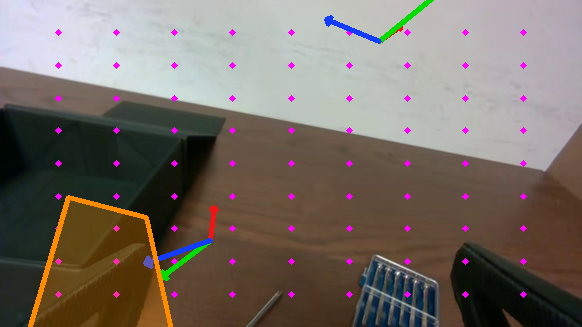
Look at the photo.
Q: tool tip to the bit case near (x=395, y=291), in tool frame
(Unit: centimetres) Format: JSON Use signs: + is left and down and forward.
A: {"left_cm": -10.6, "down_cm": 16.9, "forward_cm": 14.3}
